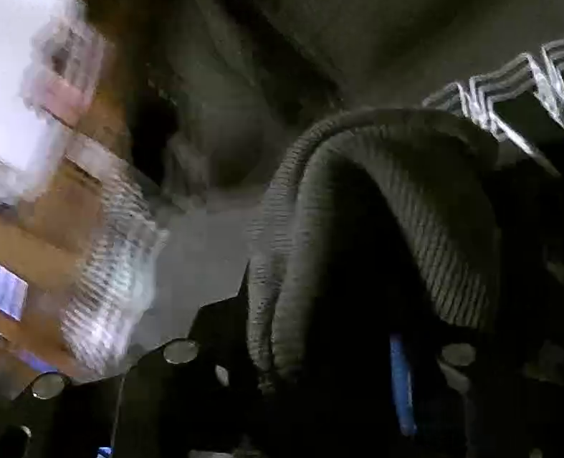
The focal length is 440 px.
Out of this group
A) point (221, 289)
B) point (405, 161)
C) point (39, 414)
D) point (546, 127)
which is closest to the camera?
point (39, 414)

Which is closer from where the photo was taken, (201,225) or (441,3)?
(441,3)

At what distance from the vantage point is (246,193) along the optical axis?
1.101ft

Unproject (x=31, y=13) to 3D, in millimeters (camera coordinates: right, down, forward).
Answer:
(-1370, -1073, 1873)

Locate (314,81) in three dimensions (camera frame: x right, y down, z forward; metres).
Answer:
(0.020, -0.093, 0.268)

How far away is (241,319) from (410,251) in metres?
0.04

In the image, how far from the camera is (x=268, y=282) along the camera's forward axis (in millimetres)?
103

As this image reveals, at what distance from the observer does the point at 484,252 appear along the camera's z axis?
95mm

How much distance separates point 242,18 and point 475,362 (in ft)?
0.84

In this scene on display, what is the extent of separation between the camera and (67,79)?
158.3 centimetres

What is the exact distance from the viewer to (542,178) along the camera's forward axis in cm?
13.4

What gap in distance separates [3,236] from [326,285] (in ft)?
2.99

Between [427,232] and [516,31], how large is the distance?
0.13m

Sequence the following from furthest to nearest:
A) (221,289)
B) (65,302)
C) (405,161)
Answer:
(65,302) → (221,289) → (405,161)

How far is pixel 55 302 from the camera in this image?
84.5 cm

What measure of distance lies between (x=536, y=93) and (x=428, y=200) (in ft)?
0.30

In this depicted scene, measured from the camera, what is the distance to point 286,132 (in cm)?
29.7

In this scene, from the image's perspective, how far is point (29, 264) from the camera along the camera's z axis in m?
0.82

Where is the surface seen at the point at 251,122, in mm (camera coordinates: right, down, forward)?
(-22, -74, 304)

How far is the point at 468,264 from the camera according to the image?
0.302 ft

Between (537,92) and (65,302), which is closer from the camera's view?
(537,92)

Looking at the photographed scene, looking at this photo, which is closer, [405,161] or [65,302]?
[405,161]
